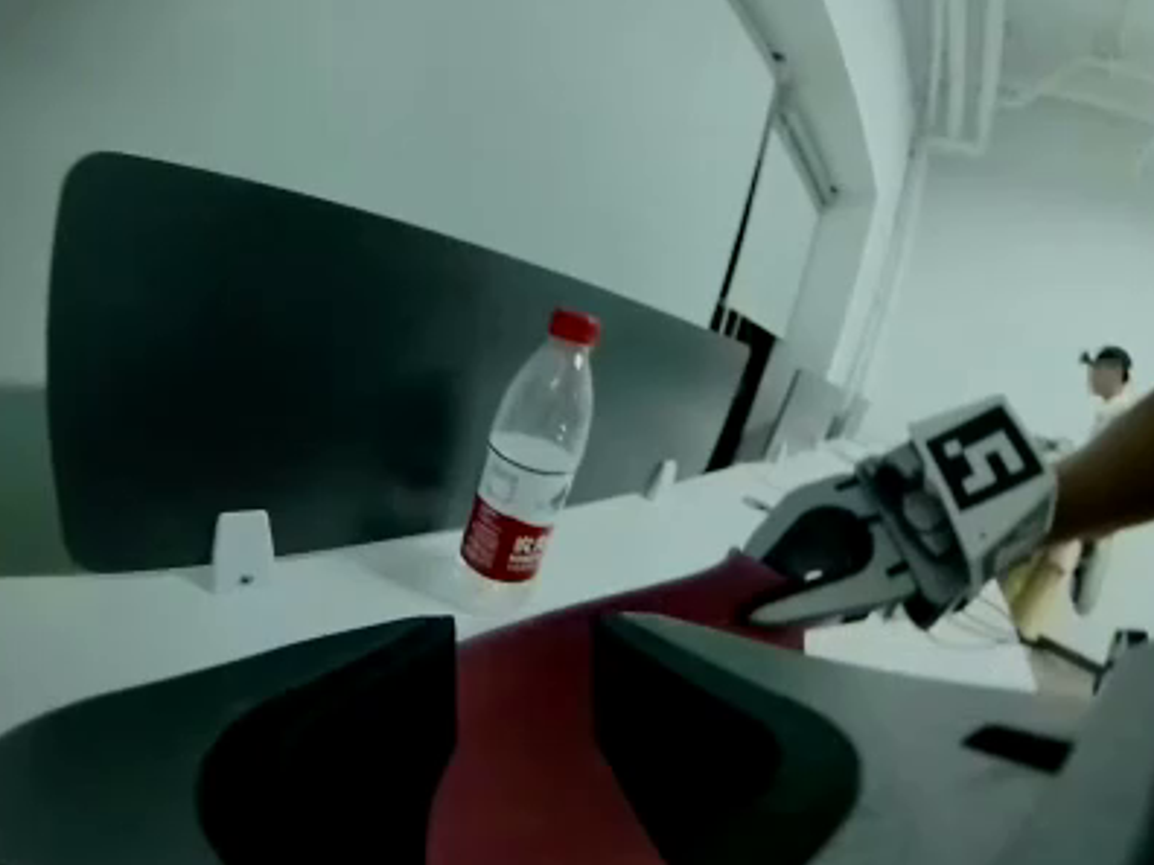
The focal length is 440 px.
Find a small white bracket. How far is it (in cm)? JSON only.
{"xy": [243, 534], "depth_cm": 24.6}
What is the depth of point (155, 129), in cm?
26.4
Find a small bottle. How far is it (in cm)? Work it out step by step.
Position in the image: (540, 426)
Edges: (491, 579), (579, 314)
Apparent span = sqrt((579 - 491)^2 + (579 - 314)^2) = 279 px
Physical span: about 18.3 cm
Distance = focal length * physical span / apparent span = 440 * 18.3 / 279 = 28.9 cm
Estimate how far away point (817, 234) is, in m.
1.50
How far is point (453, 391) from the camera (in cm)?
32.0
